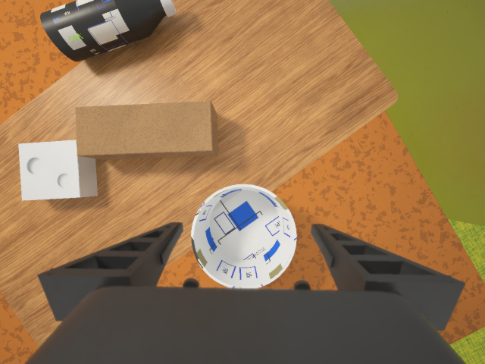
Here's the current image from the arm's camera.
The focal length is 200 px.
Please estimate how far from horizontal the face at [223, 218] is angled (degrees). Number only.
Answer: 0
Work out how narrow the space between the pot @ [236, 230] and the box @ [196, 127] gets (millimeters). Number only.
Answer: 50
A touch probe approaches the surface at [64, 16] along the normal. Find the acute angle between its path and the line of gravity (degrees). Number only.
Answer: 5
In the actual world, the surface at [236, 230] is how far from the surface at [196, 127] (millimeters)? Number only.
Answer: 152
